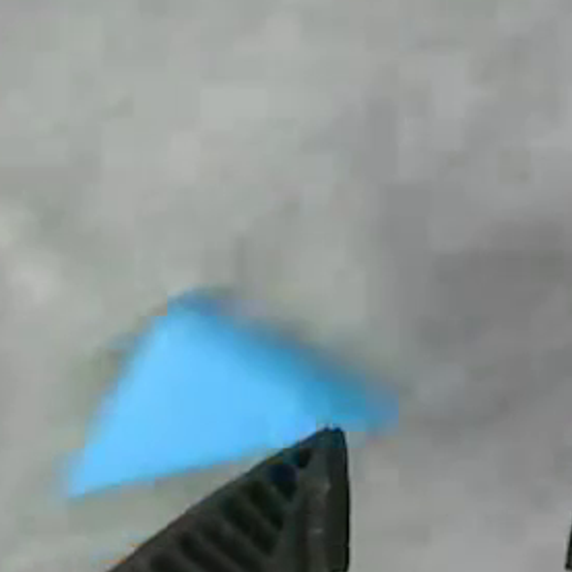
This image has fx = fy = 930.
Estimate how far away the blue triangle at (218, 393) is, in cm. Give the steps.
True size ≈ 2.6 cm
Edges: (196, 292), (234, 461)
Apparent size = √((234 − 196)² + (461 − 292)²) = 173 px
Depth = focal length × true size ÷ apparent size = 930 × 2.6 ÷ 173 = 14.0 cm
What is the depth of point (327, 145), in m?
0.137
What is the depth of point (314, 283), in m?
0.140
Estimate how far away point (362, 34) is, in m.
0.135
